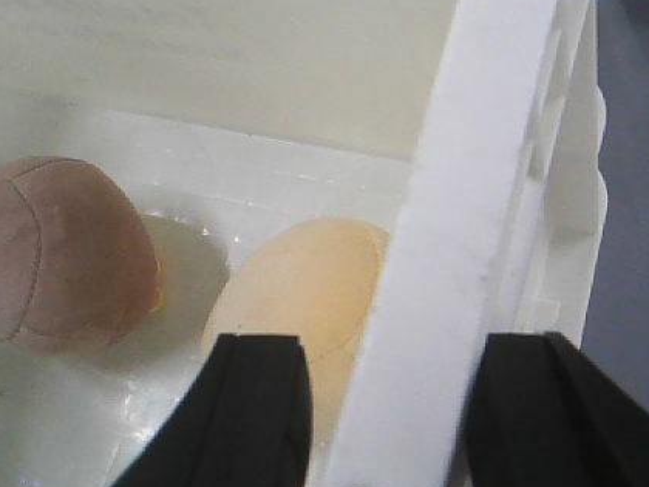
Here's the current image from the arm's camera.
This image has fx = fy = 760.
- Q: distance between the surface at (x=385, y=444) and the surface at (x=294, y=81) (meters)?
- I get 0.244 m.
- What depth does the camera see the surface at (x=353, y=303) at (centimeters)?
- 29.5 cm or so.
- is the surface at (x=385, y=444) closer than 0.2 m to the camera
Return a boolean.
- True
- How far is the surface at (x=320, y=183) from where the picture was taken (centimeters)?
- Maybe 37.0 cm.
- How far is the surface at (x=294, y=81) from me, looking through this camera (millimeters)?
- The surface at (x=294, y=81) sits about 321 mm away.
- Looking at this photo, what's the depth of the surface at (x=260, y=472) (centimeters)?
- Close to 8.3 cm.
